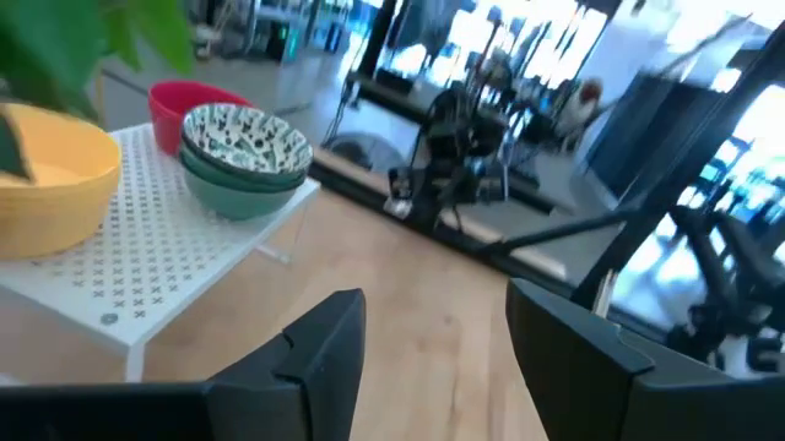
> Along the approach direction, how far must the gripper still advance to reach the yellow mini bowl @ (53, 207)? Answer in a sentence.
Projected onto the approach axis, the distance from the fingertips to the yellow mini bowl @ (53, 207) comes to 140 mm.
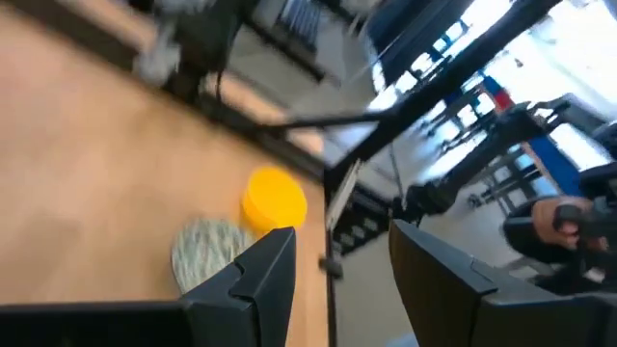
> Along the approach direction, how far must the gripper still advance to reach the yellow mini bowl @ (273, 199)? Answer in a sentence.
Projected onto the approach axis, the distance from the fingertips to the yellow mini bowl comes to 390 mm.
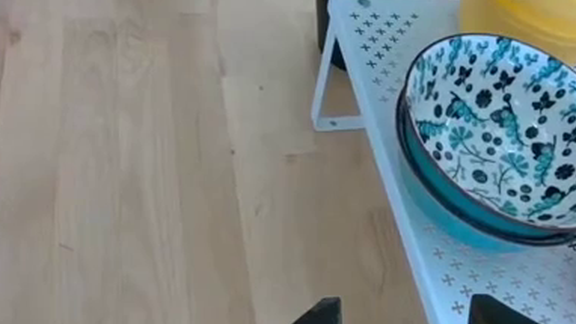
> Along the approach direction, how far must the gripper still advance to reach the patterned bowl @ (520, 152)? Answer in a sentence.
Projected onto the approach axis, the distance from the fingertips to the patterned bowl @ (520, 152) comes to 190 mm.
